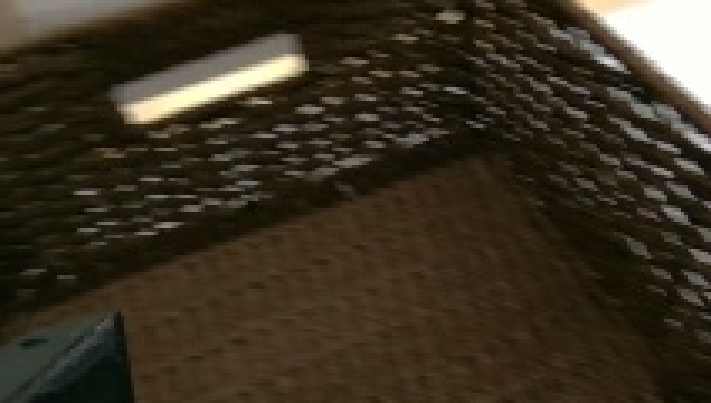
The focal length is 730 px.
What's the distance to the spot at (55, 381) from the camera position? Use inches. Close to 3.0 inches.
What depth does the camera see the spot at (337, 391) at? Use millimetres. Estimated at 292 millimetres.
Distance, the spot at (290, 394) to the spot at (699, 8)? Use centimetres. Somewhere around 37.6 centimetres.
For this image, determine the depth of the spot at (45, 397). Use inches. 2.9 inches.
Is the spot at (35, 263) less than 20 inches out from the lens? yes
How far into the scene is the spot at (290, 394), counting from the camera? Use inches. Its depth is about 11.6 inches.
